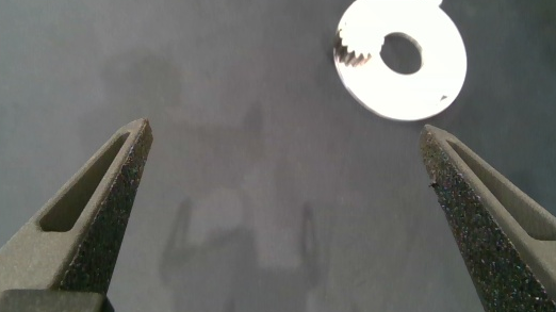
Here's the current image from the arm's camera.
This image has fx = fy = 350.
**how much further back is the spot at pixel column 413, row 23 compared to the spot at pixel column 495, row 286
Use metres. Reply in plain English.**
Compared with the spot at pixel column 495, row 286, the spot at pixel column 413, row 23 is farther from the lens by 0.275m.

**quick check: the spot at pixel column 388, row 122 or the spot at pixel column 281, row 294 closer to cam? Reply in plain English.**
When the spot at pixel column 388, row 122 and the spot at pixel column 281, row 294 are compared by distance to the camera, the closer is the spot at pixel column 281, row 294.

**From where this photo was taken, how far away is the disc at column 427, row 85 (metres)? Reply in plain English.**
The disc at column 427, row 85 is at a depth of 0.351m.

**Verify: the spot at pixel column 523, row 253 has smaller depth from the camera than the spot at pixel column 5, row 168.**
Yes

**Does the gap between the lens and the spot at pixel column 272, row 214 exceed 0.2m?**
Yes

